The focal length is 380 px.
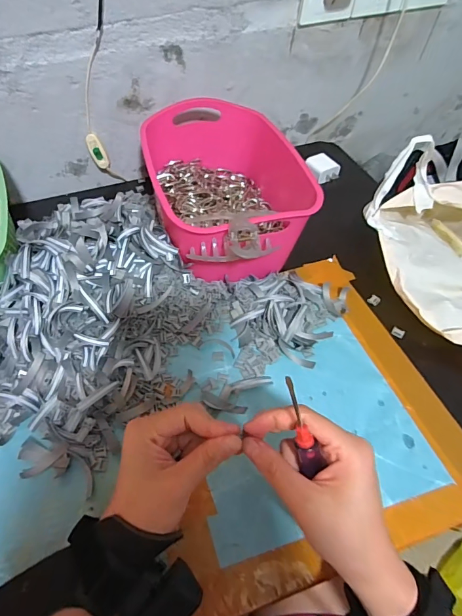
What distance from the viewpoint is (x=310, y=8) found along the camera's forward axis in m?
0.546

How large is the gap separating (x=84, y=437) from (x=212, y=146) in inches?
18.58

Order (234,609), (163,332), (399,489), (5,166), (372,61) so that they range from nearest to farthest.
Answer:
(234,609) → (399,489) → (163,332) → (5,166) → (372,61)

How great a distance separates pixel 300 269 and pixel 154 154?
28.8 cm

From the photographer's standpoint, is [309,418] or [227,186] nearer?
[309,418]

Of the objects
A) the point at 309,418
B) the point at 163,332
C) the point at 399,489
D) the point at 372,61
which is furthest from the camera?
the point at 372,61

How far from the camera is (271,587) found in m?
0.339

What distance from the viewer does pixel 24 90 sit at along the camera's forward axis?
1.571 ft

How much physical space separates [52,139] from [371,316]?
20.72 inches

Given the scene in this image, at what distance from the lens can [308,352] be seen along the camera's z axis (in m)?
0.475

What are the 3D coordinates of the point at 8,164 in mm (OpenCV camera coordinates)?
(-356, -228, 554)

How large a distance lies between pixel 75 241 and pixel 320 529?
0.371 meters

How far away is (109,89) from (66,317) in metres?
0.348

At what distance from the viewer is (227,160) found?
624 mm

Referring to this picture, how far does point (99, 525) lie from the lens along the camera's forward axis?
0.896 feet

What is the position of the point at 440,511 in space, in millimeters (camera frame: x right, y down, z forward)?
(186, 185, 390)

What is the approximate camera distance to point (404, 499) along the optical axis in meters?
0.391

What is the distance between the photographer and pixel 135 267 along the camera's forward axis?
47.2 centimetres

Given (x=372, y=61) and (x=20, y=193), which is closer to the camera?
(x=20, y=193)

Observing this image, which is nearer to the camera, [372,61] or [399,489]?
[399,489]

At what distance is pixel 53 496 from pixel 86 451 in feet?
0.157

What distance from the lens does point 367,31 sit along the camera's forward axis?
0.622m

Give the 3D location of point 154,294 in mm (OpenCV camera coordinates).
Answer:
(-100, -18, 470)
